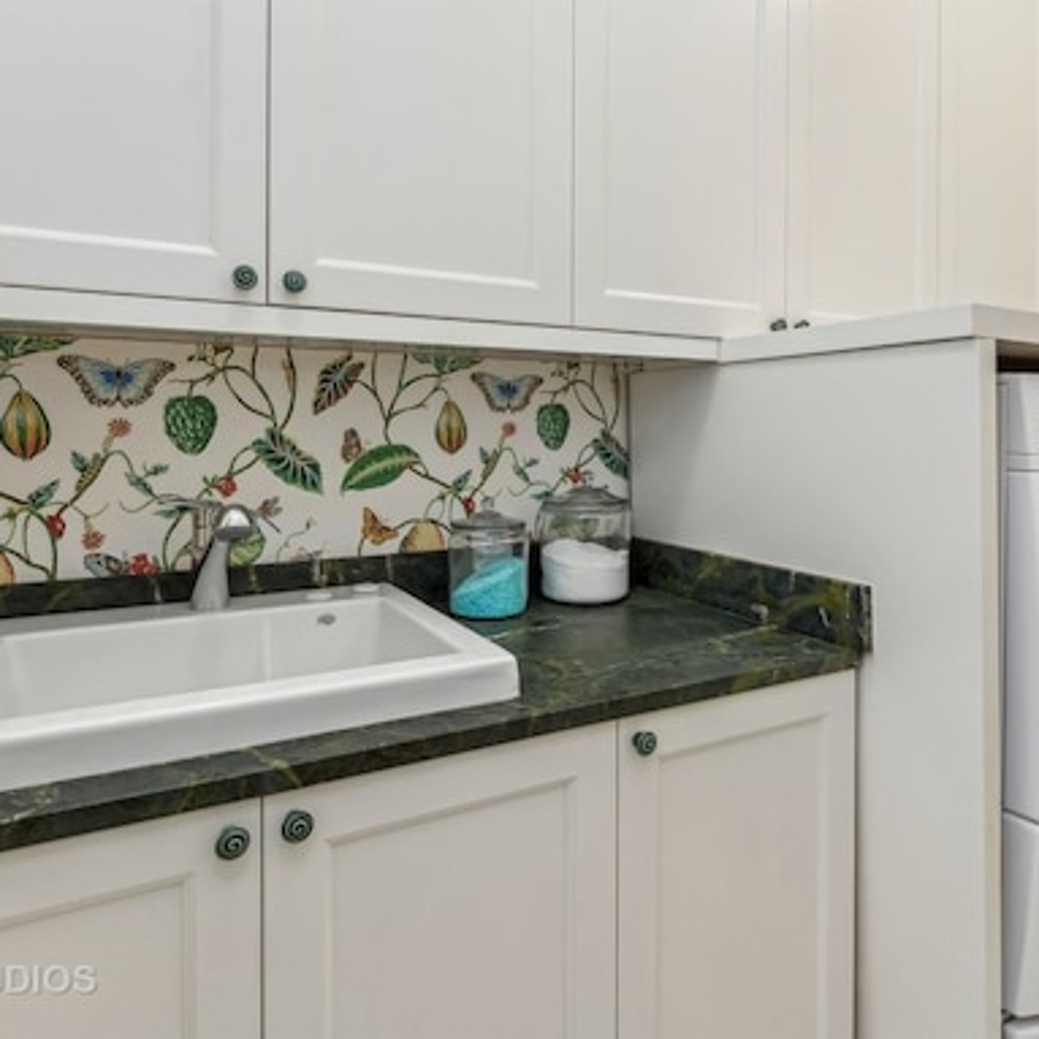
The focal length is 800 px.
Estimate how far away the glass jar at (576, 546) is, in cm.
165.0
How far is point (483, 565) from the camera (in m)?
1.528
